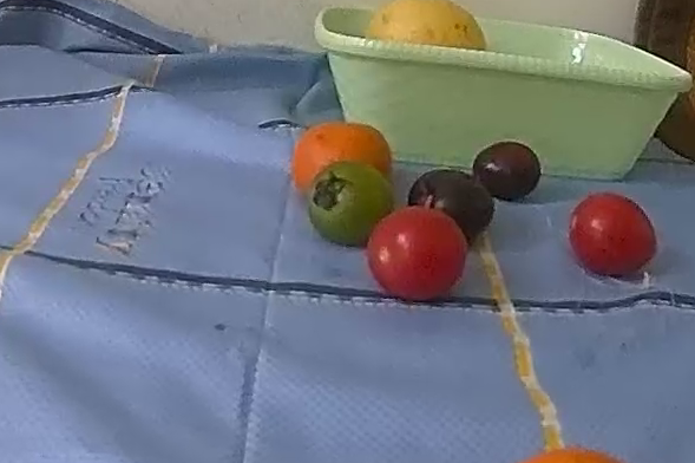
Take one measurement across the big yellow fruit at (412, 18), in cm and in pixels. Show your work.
Physical span ≈ 5.5 cm
Edge pixels: (372, 14), (478, 25)
Span in pixels = √((478 − 372)² + (25 − 14)²) = 107 px
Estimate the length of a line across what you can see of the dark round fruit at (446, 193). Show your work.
Physical span ≈ 2.8 cm
Edge pixels: (420, 177), (490, 221)
Span in pixels = √((490 − 420)² + (221 − 177)²) = 83 px
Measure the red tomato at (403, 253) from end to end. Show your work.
Physical span ≈ 2.9 cm
Edge pixels: (367, 253), (465, 253)
Span in pixels = 465 − 367 = 98 px
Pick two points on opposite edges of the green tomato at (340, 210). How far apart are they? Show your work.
Physical span ≈ 2.9 cm
Edge pixels: (321, 235), (374, 167)
Span in pixels = √((374 − 321)² + (235 − 167)²) = 86 px
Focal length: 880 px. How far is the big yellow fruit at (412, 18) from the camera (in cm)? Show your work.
Depth = focal length × physical span / span in pixels = 880 × 5.5 / 107 = 45.2 cm
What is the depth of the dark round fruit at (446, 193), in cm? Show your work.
Depth = focal length × physical span / span in pixels = 880 × 2.8 / 83 = 29.7 cm
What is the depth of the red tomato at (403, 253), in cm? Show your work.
Depth = focal length × physical span / span in pixels = 880 × 2.9 / 98 = 26.0 cm
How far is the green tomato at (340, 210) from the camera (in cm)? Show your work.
Depth = focal length × physical span / span in pixels = 880 × 2.9 / 86 = 29.7 cm
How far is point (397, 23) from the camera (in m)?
0.431
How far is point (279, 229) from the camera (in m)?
0.299
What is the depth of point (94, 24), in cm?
45.2
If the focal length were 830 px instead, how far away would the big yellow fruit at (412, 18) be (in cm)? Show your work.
Depth = focal length × physical span / span in pixels = 830 × 5.5 / 107 = 42.7 cm
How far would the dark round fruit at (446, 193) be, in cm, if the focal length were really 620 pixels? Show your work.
Depth = focal length × physical span / span in pixels = 620 × 2.8 / 83 = 20.9 cm
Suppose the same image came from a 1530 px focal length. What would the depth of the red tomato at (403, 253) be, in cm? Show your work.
Depth = focal length × physical span / span in pixels = 1530 × 2.9 / 98 = 45.3 cm
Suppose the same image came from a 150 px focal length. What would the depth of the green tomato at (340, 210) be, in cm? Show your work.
Depth = focal length × physical span / span in pixels = 150 × 2.9 / 86 = 5.1 cm
